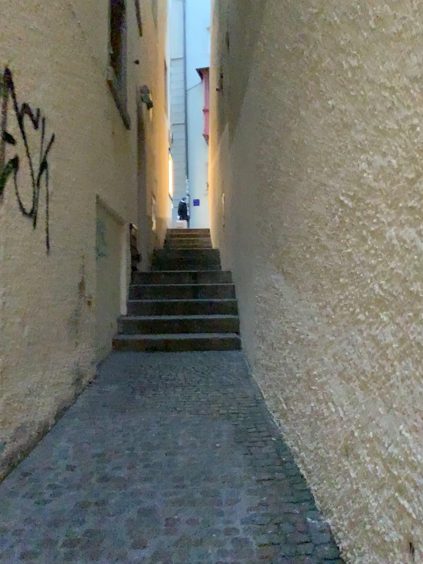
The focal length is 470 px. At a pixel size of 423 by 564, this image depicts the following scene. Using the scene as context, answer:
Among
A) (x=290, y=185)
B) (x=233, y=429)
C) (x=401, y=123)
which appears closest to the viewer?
(x=401, y=123)

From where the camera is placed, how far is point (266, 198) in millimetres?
2826

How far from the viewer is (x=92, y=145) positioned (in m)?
3.93

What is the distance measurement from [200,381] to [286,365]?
148 centimetres

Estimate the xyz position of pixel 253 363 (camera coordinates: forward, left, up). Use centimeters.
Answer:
(372, -34, -70)

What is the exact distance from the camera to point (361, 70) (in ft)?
4.11

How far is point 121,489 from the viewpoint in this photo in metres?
1.91

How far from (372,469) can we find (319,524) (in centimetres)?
60

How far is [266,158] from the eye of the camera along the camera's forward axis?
9.18 feet

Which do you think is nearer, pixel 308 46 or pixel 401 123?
pixel 401 123

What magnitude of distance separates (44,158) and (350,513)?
230 centimetres

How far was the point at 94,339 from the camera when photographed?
4164 mm

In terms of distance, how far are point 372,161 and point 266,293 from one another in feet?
5.56

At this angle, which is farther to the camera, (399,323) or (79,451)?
(79,451)

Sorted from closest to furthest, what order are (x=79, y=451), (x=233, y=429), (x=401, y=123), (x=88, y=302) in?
(x=401, y=123), (x=79, y=451), (x=233, y=429), (x=88, y=302)

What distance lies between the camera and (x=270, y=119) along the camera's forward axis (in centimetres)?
261

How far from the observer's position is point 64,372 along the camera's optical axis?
3043 millimetres

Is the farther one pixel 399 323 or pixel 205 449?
pixel 205 449

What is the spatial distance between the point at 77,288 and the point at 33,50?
5.50 ft

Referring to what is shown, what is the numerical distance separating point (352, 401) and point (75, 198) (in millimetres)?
2637

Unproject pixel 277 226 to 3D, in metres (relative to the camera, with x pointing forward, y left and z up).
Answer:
(2.46, -0.35, 0.26)

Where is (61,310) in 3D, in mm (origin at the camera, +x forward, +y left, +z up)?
(3070, 979, -229)

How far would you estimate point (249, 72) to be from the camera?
11.9 ft
